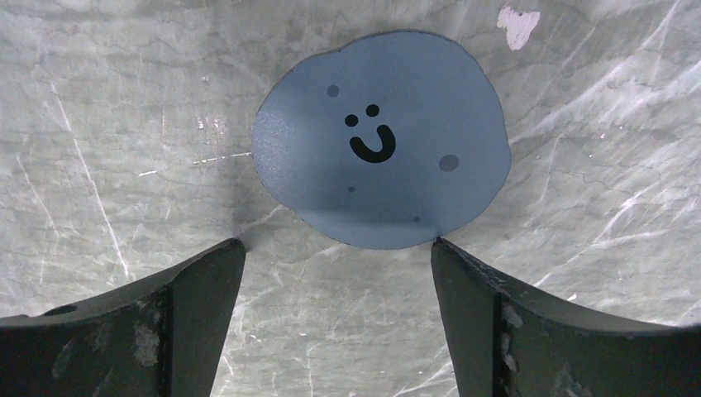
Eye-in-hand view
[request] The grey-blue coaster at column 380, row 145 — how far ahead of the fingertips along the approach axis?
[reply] About 0.8 cm.
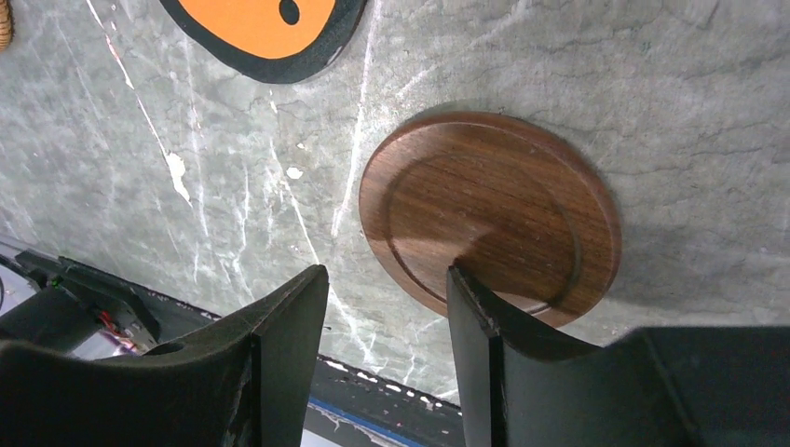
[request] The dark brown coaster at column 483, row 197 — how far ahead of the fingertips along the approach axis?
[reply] About 0.6 cm.
